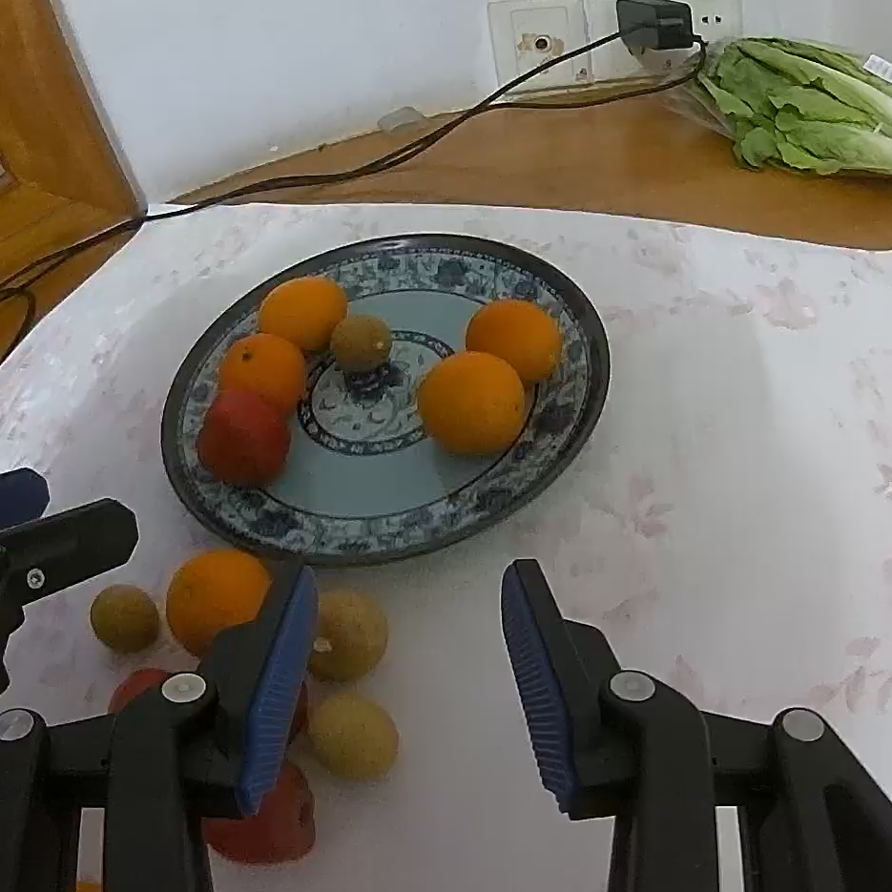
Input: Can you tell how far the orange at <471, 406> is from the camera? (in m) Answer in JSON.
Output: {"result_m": 0.183}
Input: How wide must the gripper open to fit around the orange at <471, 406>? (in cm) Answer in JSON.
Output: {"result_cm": 3.5}
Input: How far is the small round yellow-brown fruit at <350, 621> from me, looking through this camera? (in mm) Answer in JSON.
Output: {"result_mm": 150}
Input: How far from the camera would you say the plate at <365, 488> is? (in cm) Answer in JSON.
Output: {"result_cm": 20.2}
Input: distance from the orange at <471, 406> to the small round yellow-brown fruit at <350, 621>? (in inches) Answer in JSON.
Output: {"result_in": 3.0}
